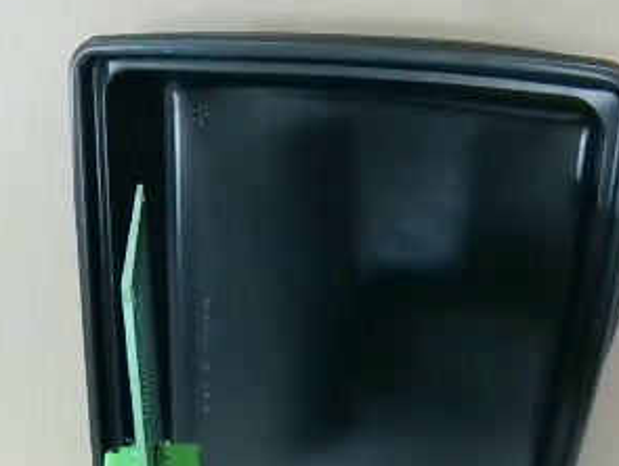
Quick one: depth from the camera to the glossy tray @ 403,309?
~19.8 cm
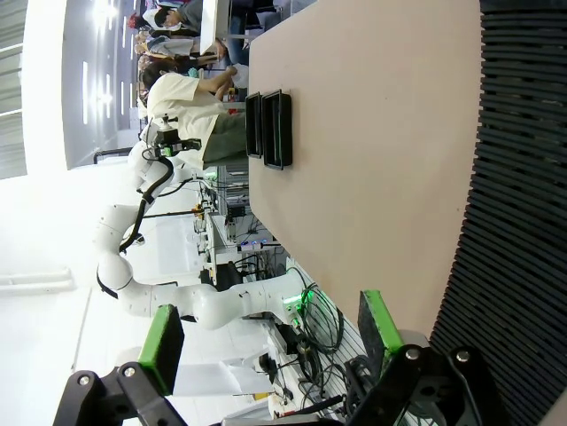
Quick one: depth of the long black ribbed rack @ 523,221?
~22.6 cm
